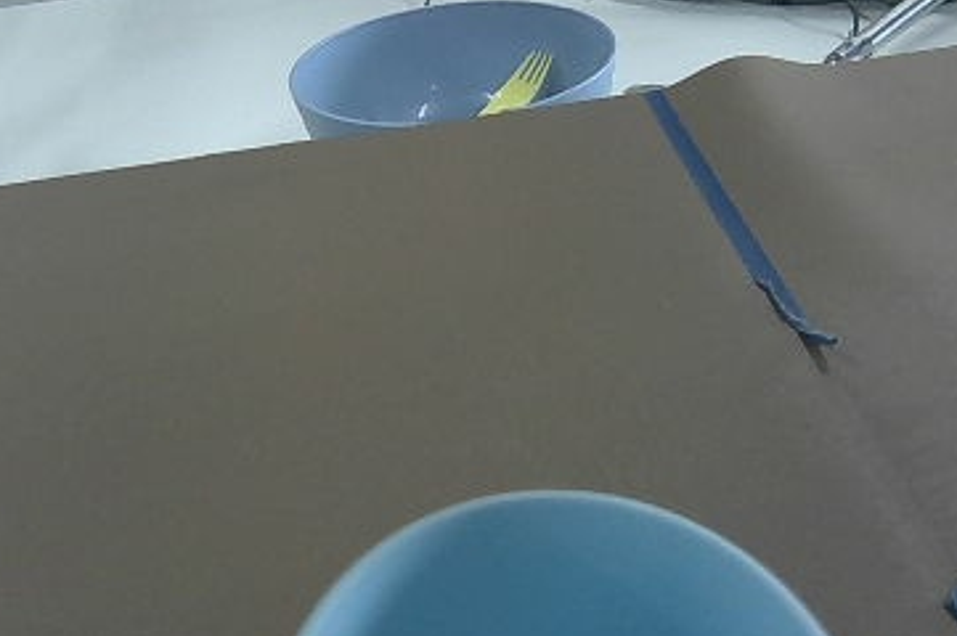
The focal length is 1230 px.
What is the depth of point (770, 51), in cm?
93.7
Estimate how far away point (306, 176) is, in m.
0.601
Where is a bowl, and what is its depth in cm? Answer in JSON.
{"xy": [422, 64], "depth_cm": 80.6}
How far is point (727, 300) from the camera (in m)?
0.467
